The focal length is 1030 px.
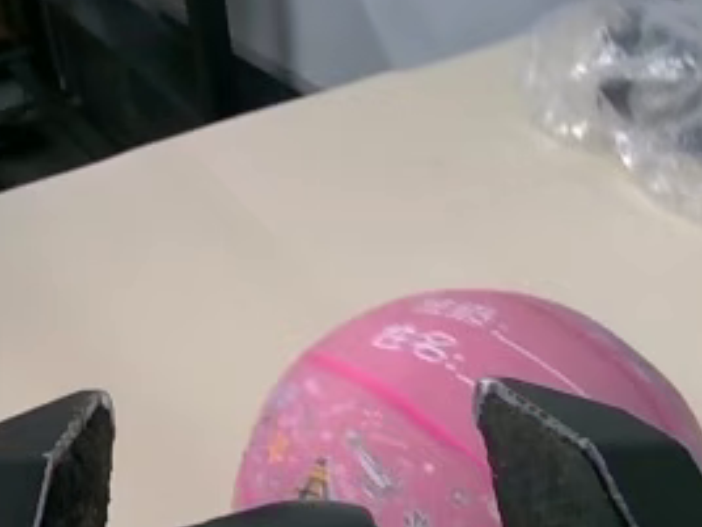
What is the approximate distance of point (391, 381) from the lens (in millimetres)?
339

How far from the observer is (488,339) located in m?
0.34

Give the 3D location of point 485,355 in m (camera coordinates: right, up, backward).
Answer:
(0.043, -0.030, -0.339)

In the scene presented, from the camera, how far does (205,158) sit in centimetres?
83.1

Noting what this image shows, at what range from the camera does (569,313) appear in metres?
0.37

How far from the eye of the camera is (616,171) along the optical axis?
30.22 inches

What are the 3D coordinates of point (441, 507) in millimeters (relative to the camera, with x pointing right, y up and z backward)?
(27, -74, -312)

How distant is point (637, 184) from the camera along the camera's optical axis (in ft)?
2.45

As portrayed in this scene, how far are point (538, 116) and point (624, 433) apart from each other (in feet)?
2.48

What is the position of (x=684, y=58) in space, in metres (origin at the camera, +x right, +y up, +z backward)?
(0.226, 0.139, -0.758)

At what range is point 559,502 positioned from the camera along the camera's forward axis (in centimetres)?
8.1

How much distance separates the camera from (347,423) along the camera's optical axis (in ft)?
1.10

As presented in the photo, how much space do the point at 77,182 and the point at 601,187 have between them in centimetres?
39.5

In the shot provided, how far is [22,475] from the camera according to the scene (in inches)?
2.85
